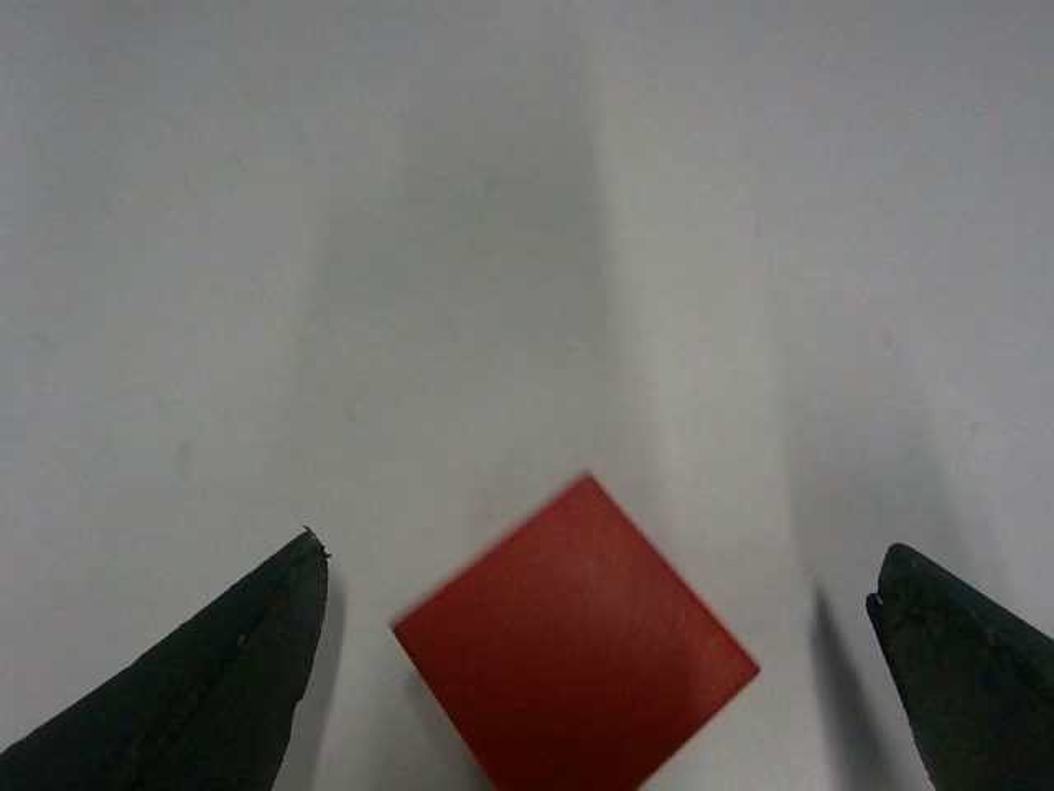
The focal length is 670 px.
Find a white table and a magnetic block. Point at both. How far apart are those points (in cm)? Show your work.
White table: at (331, 248), depth: about 14.2 cm
Magnetic block: at (577, 651), depth: about 8.5 cm
Difference across the image: about 8.3 cm
Depth difference = 14.2 - 8.5 = 5.7 cm
Total distance = sqrt(difference across the image^2 + depth difference^2) = sqrt(8.3^2 + 5.7^2) = 10.1 cm
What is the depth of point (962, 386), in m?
0.132
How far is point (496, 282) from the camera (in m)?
0.139
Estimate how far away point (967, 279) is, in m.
0.142
